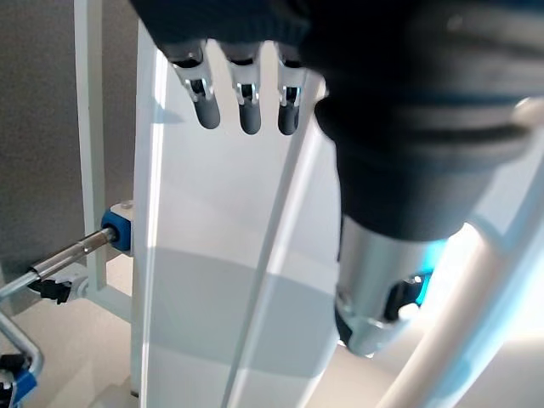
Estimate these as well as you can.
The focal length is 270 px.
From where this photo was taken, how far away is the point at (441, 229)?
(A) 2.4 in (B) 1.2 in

(A)

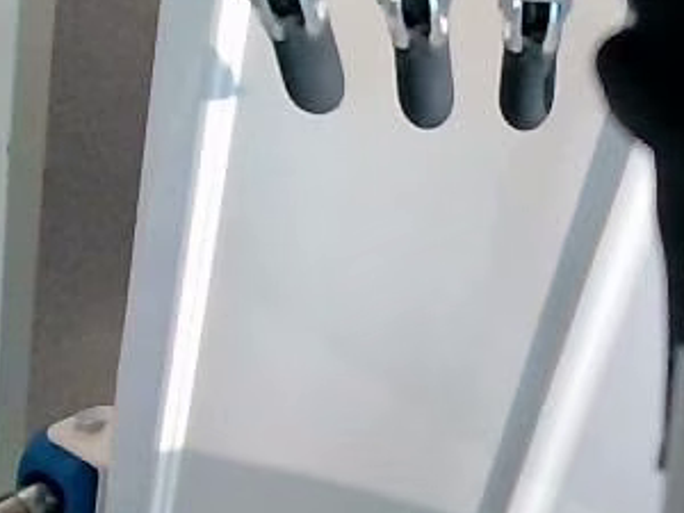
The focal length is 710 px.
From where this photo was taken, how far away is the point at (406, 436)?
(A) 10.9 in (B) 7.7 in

(B)

